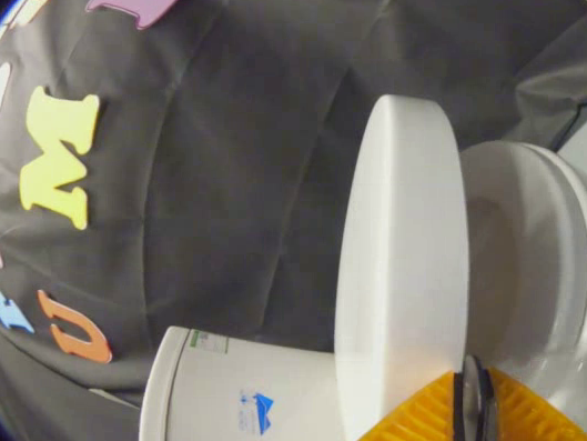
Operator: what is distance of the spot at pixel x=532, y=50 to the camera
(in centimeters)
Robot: 64 cm, roughly.
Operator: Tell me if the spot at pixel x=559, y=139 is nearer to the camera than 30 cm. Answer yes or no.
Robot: no
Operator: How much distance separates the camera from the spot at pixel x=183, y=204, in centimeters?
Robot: It's 96 cm away.
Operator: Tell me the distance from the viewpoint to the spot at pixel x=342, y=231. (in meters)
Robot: 1.02 m, roughly.
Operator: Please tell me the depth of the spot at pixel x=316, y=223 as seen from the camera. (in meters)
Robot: About 1.01 m.
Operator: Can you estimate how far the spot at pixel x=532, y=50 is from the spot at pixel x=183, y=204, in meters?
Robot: The distance is about 1.01 m.
